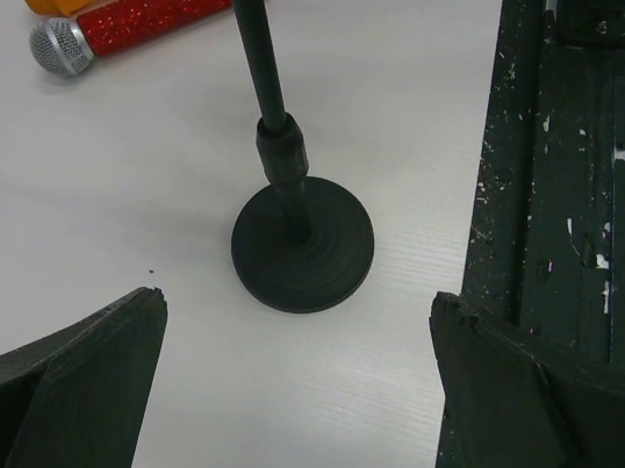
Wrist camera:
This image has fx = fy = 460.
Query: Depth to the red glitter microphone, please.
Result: 430 mm.
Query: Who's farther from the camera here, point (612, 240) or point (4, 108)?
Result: Point (4, 108).
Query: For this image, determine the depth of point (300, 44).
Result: 438 mm.
